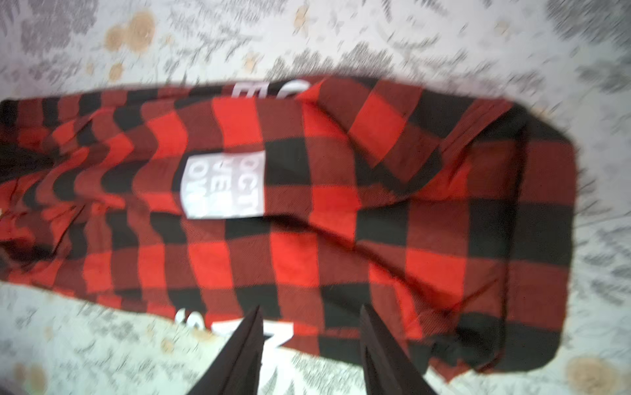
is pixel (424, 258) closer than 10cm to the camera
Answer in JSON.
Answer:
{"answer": false}
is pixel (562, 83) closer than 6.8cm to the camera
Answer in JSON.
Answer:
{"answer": false}
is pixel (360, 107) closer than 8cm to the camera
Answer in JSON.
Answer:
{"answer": false}
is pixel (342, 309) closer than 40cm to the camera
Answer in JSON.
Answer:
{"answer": true}
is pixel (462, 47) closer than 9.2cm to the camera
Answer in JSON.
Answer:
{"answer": false}
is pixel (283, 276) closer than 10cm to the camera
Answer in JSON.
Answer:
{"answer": false}
